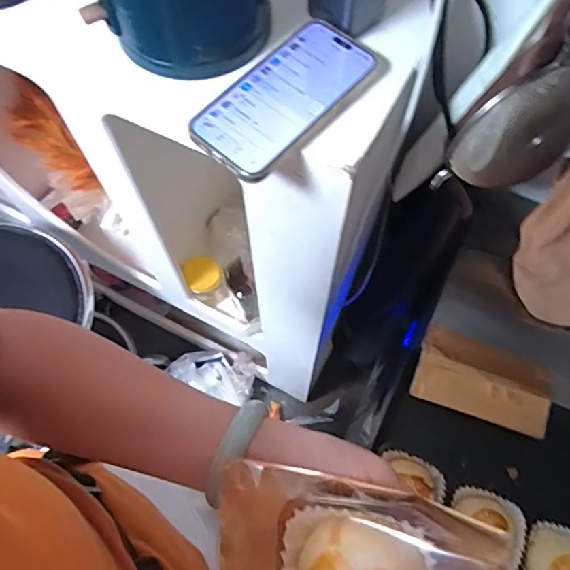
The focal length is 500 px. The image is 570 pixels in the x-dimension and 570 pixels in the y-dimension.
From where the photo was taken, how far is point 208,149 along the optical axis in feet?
1.308

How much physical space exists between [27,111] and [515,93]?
2.633 ft

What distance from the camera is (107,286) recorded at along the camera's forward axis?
54.78 inches

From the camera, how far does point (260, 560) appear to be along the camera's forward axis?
0.827 ft

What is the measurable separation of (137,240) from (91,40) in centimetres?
36.7

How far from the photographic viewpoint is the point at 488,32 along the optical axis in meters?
0.534

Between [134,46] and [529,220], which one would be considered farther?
[529,220]

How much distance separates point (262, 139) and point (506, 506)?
16.15 inches

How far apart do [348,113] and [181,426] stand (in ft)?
0.938

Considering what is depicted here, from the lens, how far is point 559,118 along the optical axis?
52.9cm

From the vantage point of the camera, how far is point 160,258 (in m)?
1.062

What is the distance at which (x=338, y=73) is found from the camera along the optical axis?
42.4cm

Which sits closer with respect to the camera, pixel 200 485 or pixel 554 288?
pixel 200 485

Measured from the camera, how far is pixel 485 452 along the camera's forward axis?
0.526 m

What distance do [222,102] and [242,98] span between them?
1.7 centimetres

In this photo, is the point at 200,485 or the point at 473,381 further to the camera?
the point at 473,381

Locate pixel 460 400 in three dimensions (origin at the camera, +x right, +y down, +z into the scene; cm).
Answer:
(18.5, 12.2, 53.3)

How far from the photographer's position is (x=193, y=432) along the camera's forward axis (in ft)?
0.944

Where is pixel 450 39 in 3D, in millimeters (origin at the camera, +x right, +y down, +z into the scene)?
(176, -260, 535)

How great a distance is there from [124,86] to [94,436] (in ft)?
2.427

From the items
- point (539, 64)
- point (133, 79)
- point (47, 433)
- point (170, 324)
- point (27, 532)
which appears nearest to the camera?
point (27, 532)

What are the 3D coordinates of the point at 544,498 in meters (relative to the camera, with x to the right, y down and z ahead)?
(0.268, 0.221, 0.521)

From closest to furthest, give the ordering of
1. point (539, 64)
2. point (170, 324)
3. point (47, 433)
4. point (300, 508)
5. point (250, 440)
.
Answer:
point (300, 508) < point (250, 440) < point (47, 433) < point (539, 64) < point (170, 324)
